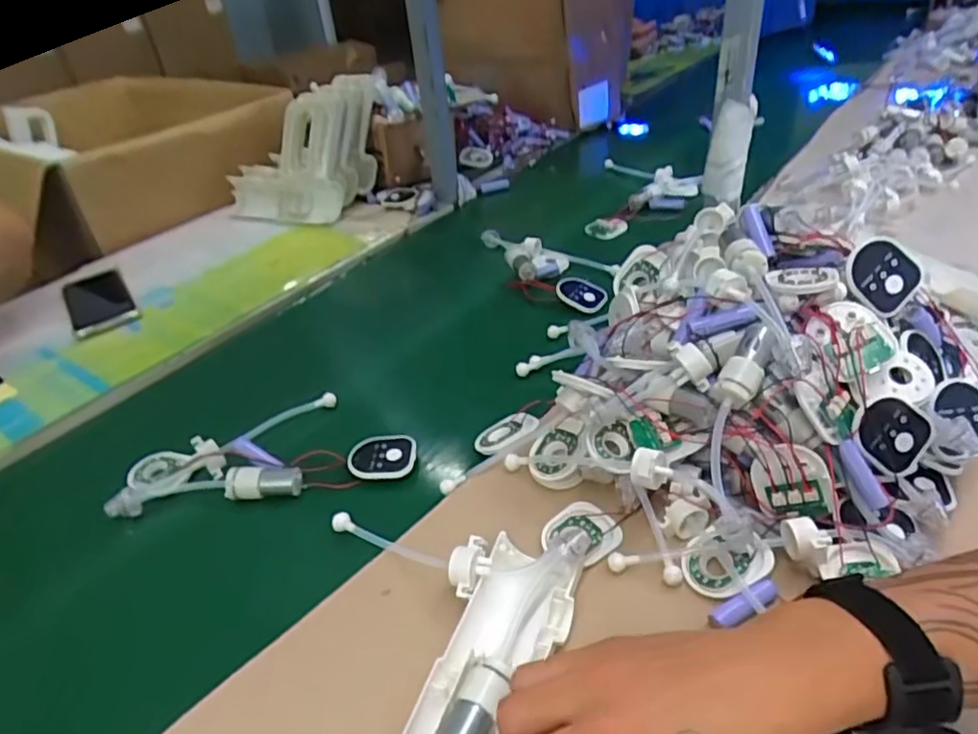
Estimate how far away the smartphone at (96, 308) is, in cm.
82.7
